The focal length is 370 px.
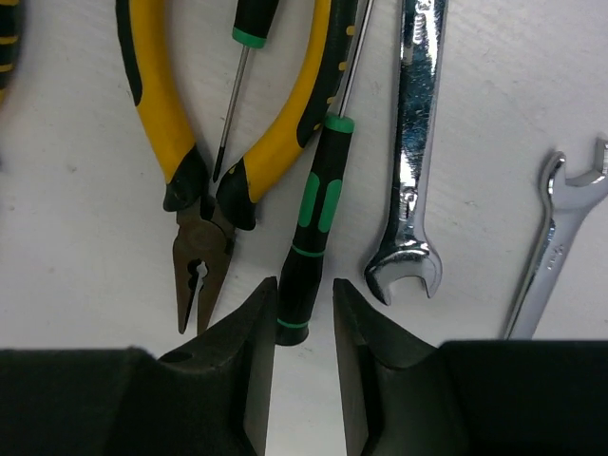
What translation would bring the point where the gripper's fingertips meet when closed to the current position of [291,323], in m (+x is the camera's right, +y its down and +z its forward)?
(-0.005, 0.015, 0.006)

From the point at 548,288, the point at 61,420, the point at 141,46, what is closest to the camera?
the point at 61,420

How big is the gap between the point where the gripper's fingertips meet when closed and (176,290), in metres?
0.056

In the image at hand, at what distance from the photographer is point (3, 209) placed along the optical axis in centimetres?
15.0

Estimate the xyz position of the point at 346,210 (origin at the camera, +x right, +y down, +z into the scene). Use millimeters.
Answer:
(14, -8, 144)

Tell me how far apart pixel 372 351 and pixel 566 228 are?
11.1 cm

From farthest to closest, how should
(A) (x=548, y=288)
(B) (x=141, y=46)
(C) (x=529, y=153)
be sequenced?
(A) (x=548, y=288)
(C) (x=529, y=153)
(B) (x=141, y=46)

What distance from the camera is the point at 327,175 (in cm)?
12.7

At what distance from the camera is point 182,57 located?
118mm

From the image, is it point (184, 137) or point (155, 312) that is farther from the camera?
point (155, 312)

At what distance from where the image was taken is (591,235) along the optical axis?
0.145 m

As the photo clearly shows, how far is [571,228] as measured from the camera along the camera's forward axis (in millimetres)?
143

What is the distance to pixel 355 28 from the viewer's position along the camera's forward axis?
0.112 meters

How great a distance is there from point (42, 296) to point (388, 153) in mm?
169

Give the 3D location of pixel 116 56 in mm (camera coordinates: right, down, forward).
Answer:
(-62, -56, 119)

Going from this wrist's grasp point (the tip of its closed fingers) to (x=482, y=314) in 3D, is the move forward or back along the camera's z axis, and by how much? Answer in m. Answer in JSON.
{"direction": "forward", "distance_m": 0.019}

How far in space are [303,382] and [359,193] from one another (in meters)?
0.113

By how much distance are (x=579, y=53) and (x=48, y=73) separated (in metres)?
0.169

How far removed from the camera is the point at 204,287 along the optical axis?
0.513 ft

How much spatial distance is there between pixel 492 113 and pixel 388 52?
41 millimetres

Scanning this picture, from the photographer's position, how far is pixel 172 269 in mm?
162

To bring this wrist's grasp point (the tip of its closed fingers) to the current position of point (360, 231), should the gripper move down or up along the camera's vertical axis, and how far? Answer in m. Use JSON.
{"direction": "up", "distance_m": 0.023}

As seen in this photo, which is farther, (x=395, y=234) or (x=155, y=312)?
(x=155, y=312)

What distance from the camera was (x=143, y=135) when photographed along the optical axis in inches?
5.19

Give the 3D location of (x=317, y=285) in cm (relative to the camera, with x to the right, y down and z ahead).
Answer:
(0.4, 2.2, 15.2)

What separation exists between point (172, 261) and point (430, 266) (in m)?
0.109

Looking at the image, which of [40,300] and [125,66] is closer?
[125,66]
